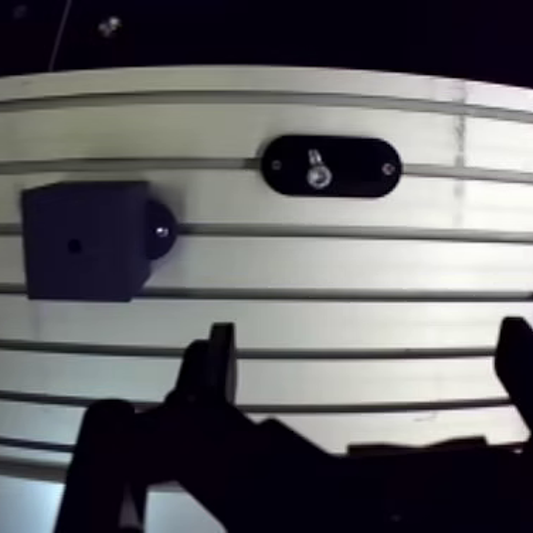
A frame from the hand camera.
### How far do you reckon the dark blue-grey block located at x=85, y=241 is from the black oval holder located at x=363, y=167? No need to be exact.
~20 cm

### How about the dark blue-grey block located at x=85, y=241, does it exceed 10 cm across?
no

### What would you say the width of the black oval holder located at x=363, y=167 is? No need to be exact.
Just about 5 cm.

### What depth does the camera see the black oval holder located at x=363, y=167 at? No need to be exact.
39 cm, roughly.

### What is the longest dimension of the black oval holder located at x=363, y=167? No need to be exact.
Estimated 11 cm.

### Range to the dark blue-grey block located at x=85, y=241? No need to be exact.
The camera is 34 cm from the dark blue-grey block located at x=85, y=241.

